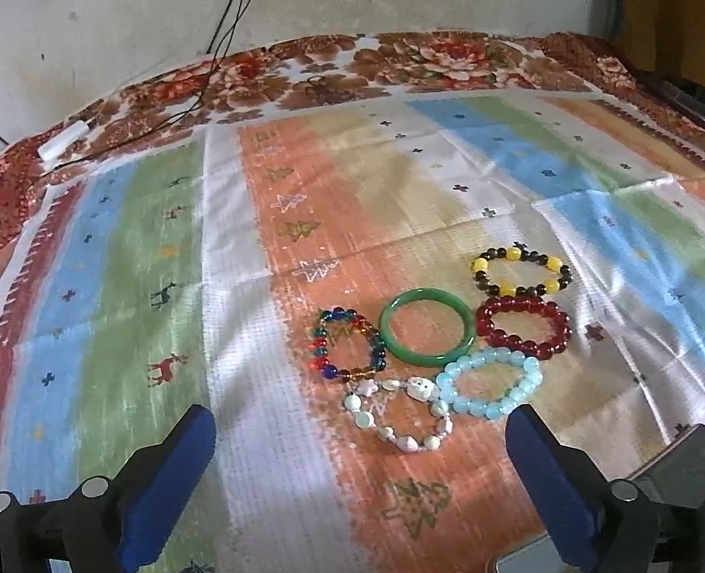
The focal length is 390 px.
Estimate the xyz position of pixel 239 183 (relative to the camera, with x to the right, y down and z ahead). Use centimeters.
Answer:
(-14.5, -13.4, 47.3)

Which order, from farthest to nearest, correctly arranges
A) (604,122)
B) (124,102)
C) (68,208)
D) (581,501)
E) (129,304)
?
1. (124,102)
2. (604,122)
3. (68,208)
4. (129,304)
5. (581,501)

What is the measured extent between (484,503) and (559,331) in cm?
15.1

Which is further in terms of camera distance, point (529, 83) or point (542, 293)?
point (529, 83)

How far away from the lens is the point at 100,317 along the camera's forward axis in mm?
312

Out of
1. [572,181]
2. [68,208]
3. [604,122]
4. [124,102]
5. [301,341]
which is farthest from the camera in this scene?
[124,102]

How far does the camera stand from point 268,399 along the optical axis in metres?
0.25

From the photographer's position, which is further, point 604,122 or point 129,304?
point 604,122

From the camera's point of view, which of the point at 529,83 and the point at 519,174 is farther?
the point at 529,83

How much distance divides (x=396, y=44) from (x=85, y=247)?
831 mm

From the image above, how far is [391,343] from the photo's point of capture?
27.4 centimetres

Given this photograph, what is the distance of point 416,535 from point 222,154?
21.64 inches

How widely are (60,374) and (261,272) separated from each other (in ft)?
0.70

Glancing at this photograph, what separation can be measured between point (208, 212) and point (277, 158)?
142 mm

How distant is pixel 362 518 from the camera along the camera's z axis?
0.606 feet

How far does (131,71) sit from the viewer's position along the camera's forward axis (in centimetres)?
76.6

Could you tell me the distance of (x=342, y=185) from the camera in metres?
0.45

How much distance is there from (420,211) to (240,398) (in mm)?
260

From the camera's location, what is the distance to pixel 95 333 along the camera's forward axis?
11.74 inches

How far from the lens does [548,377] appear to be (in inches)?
9.62

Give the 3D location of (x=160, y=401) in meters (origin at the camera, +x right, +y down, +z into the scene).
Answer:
(-0.139, 0.081, 0.246)

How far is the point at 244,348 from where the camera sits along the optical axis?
0.916ft

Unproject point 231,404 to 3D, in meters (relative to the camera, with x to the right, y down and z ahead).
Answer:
(-0.082, 0.079, 0.243)
